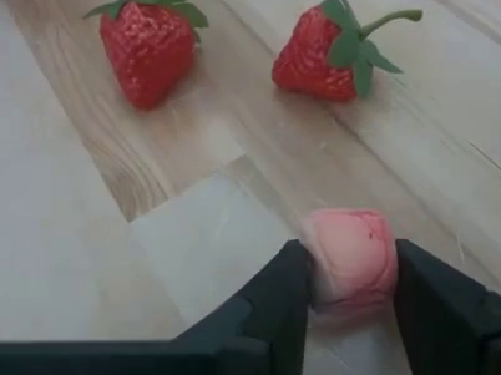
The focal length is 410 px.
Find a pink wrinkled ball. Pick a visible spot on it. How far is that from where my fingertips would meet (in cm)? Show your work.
Where the fingertips would meet: at (349, 255), depth ≈ 10.9 cm
Pink wrinkled ball: at (349, 238), depth ≈ 10.0 cm
Ahead = object depth − fingertip depth = 10.0 − 10.9 = -0.9 cm
Right of the fingertips ≈ -0.1 cm
Down from the fingertips ≈ -0.6 cm
Distance = √(ahead² + right² + down²) = √((-0.9)² + (-0.1)² + (-0.6)²) = 1.1 cm
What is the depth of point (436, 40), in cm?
16.9
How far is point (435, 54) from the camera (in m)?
0.165
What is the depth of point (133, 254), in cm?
12.3
